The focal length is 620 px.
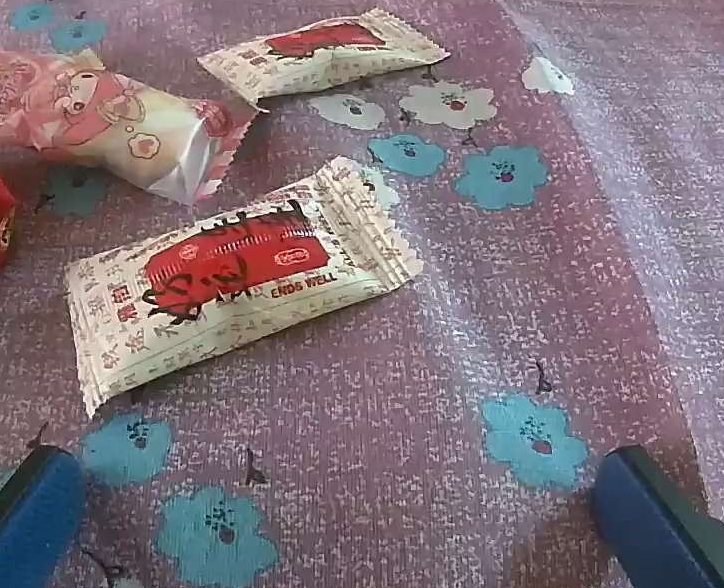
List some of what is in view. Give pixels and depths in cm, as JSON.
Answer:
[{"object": "white pack", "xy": [240, 275], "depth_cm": 12.5}]

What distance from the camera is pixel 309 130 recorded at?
16.6 cm

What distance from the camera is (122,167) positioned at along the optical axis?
145mm

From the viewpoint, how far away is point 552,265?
0.462 ft

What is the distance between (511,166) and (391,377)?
0.070m

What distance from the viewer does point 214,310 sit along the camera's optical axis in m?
0.121

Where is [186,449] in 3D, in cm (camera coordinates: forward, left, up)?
(11.5, 3.4, -3.1)

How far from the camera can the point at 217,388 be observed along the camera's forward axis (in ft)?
0.403

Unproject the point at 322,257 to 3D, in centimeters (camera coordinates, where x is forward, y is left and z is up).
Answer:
(13.2, 0.8, 0.8)

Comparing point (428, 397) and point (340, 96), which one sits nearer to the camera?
point (428, 397)

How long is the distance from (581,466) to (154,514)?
8.3 centimetres

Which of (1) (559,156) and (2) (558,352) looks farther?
(1) (559,156)

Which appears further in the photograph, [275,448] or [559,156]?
[559,156]

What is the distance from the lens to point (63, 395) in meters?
0.120

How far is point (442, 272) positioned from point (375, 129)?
5.2 centimetres

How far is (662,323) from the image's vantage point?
0.433ft

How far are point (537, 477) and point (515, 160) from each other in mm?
86

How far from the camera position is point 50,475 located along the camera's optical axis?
0.093m
